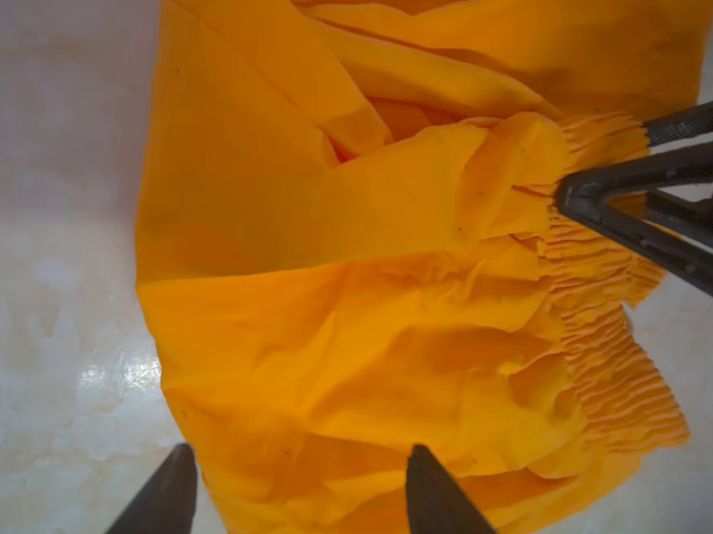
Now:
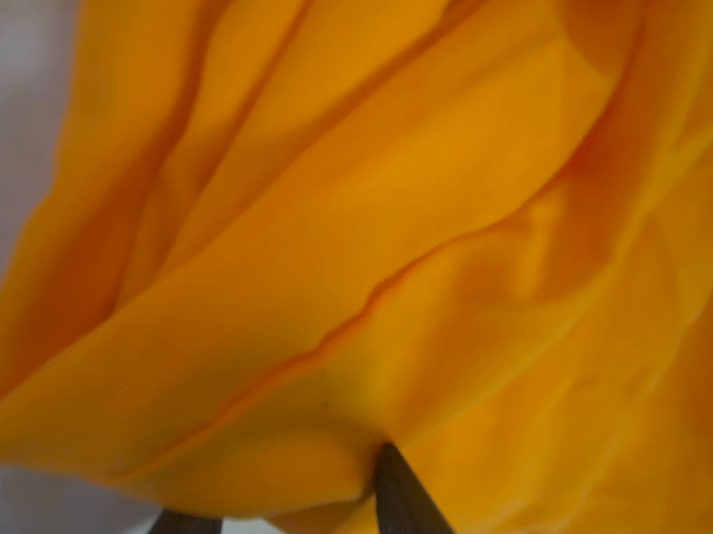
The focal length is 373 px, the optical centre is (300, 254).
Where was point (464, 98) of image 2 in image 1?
[455, 121]
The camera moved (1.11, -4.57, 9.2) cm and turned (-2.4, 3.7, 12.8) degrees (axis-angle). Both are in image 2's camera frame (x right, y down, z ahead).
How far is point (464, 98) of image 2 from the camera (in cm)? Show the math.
In image 1: (455, 121)
Lens distortion: small, but non-square pixels can throw off triangulation
Estimated depth ~ 7.2 cm
